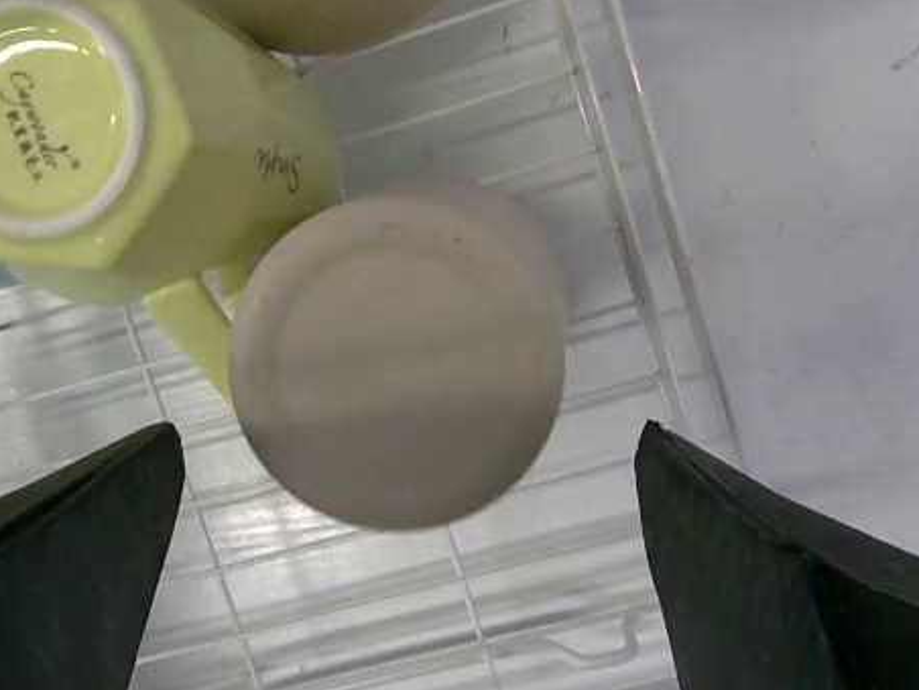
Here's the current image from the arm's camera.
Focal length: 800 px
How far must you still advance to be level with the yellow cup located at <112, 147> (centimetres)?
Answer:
roughly 5.1 centimetres
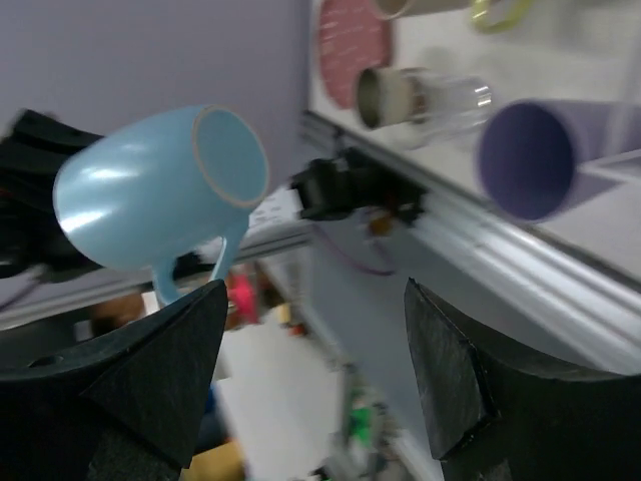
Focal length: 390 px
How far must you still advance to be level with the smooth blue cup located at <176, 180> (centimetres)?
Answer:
roughly 6.8 centimetres
